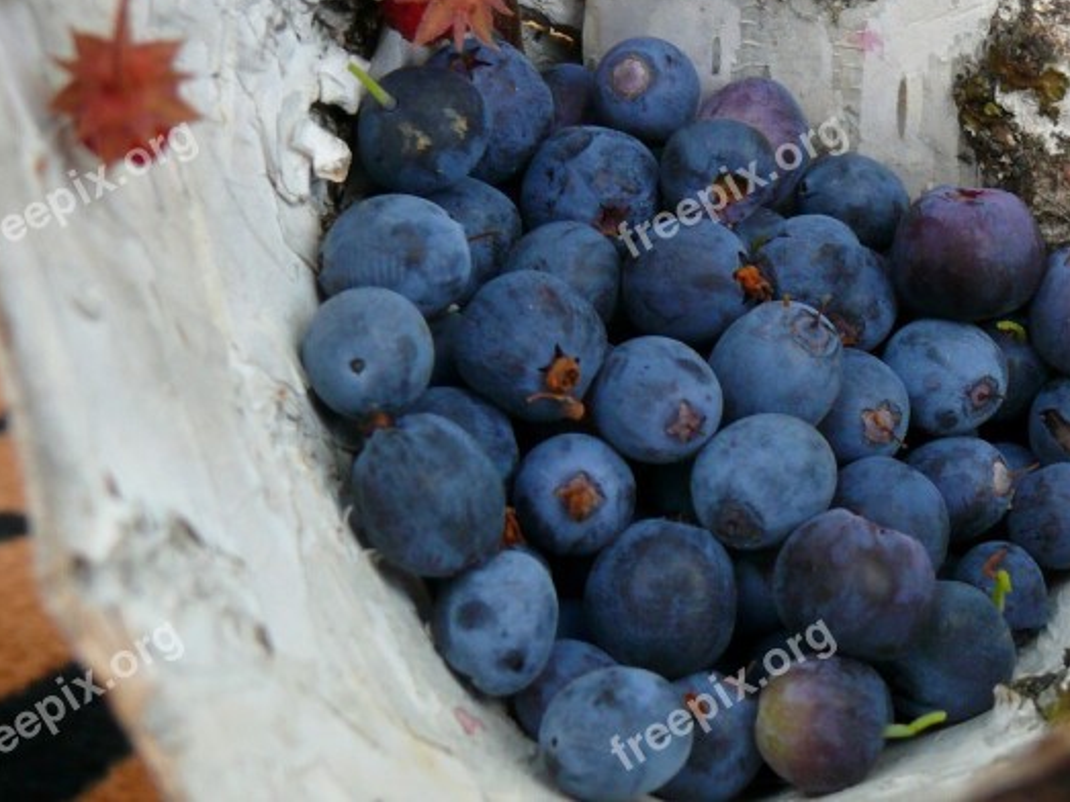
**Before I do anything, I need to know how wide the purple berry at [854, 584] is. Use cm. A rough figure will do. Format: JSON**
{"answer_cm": 1}

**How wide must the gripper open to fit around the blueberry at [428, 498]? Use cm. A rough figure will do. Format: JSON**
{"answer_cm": 1}

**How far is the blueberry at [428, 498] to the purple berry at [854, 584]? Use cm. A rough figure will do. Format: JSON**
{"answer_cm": 3}

